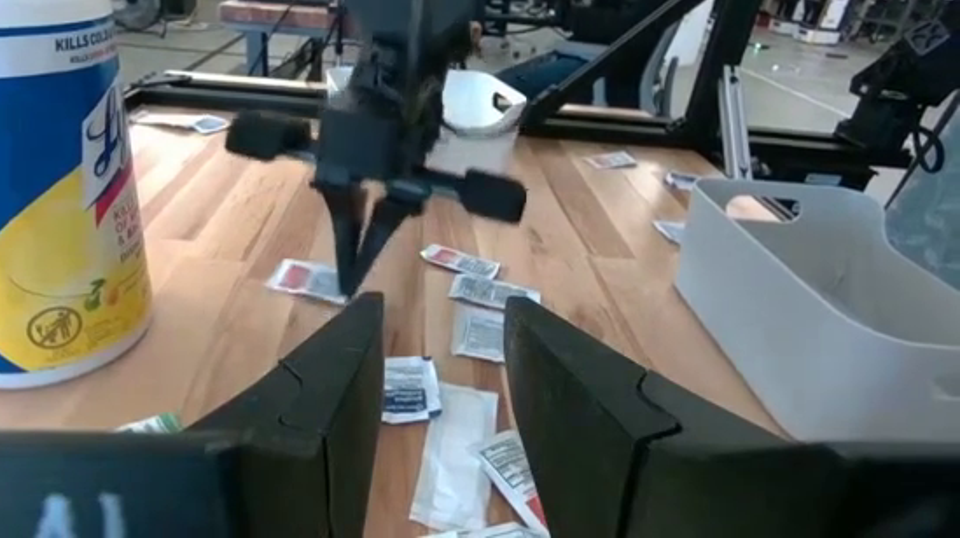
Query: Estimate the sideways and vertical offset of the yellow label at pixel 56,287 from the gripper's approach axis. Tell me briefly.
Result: Go 0.181 m left and 0.065 m down.
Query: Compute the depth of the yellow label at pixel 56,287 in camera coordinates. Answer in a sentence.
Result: The picture puts the yellow label at pixel 56,287 at a depth of 0.275 m.
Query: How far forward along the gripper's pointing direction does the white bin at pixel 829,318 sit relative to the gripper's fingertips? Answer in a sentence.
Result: The forward offset of the white bin at pixel 829,318 from the gripper's fingertips along the gripper's axis is 0.143 m.
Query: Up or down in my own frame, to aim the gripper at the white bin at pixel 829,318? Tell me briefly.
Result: Move the gripper down.
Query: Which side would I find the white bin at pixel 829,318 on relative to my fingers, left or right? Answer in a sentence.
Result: Measured against the claw, the white bin at pixel 829,318 lies right.
